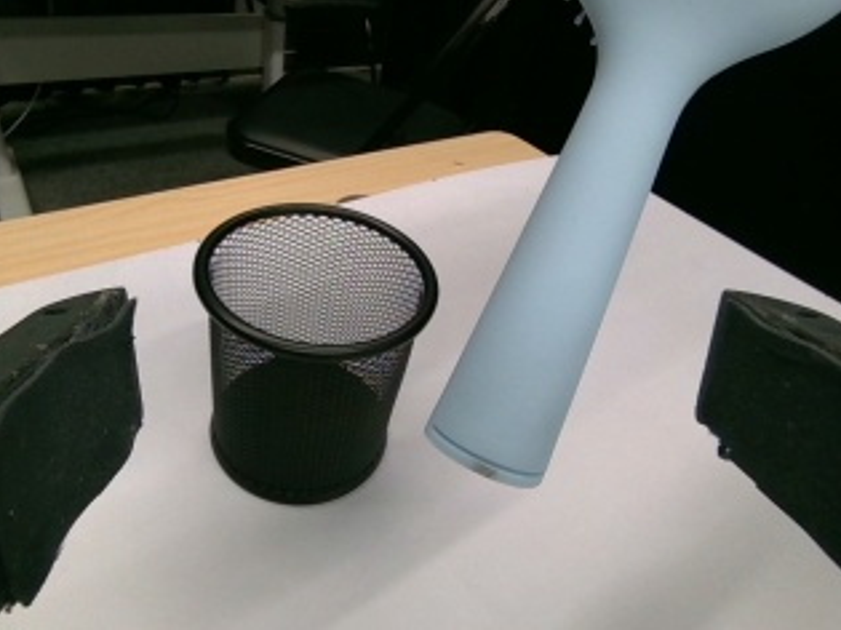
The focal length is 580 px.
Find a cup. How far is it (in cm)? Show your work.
Position in the image: (313, 276)
Opposite edges: (306, 204), (339, 496)
Apparent size = √((339 - 306)² + (496 - 204)²) = 294 px
Real size ≈ 12.7 cm
Depth = focal length · real size / apparent size = 580 · 12.7 / 294 = 25.1 cm
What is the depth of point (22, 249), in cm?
37.8
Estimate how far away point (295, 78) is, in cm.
119.3
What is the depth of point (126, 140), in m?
1.759
